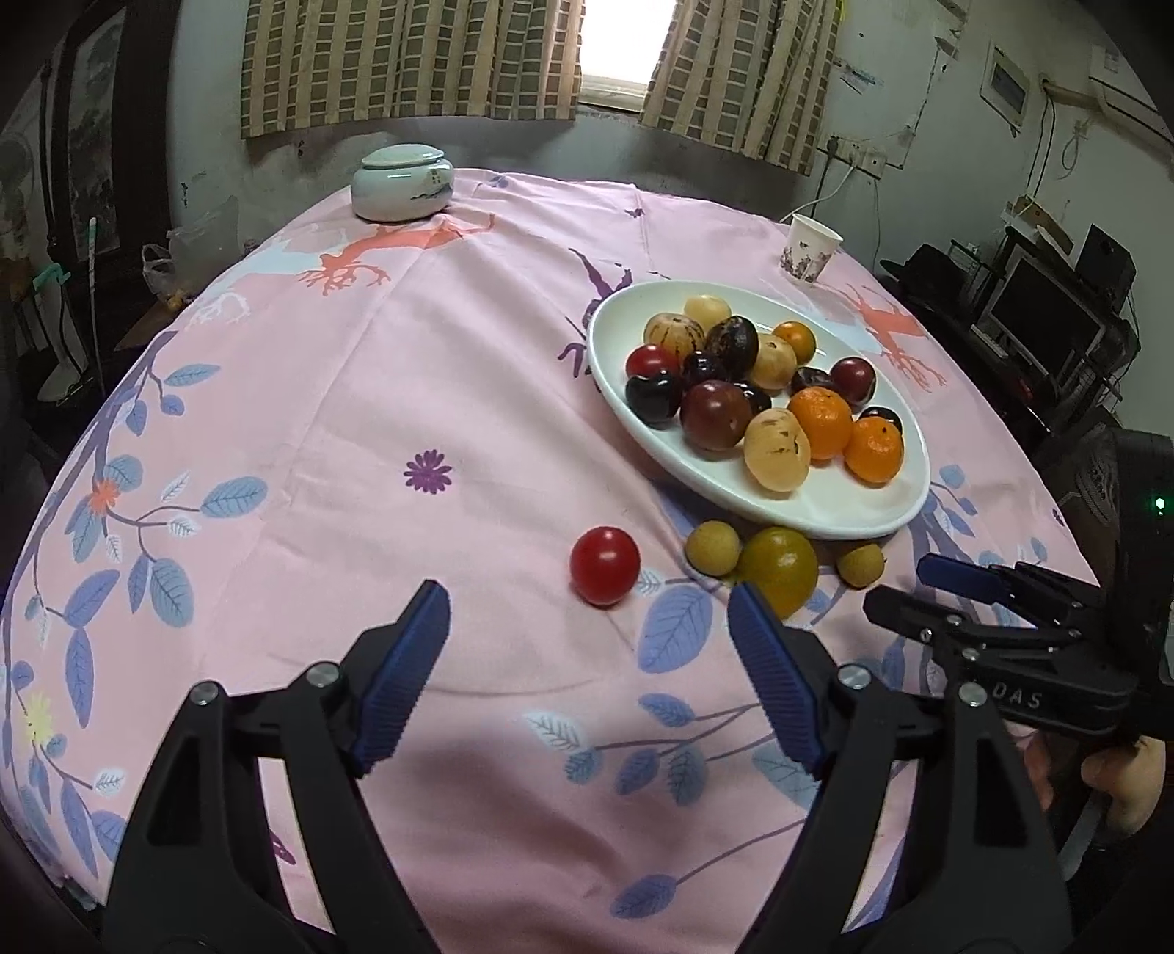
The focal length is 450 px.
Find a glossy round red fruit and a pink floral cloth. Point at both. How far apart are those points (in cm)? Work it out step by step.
Glossy round red fruit: pixel (605, 558), depth ≈ 17.8 cm
Pink floral cloth: pixel (376, 409), depth ≈ 24.3 cm
Offset in the image plane ≈ 14.8 cm
Depth offset = 24.3 - 17.8 = 6.5 cm
Distance = sqrt(offset in the image plane^2 + depth offset^2) = sqrt(14.8^2 + 6.5^2) = 16.2 cm
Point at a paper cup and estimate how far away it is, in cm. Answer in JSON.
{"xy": [813, 243], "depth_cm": 45.7}
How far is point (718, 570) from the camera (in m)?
0.19
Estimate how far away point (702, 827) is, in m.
0.12
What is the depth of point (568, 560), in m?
0.20
